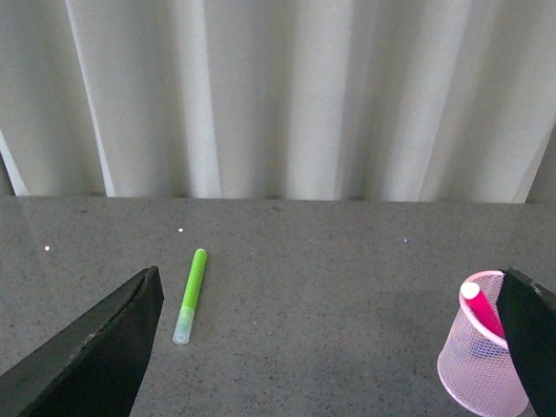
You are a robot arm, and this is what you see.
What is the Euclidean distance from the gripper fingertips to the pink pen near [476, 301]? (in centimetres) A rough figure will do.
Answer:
30
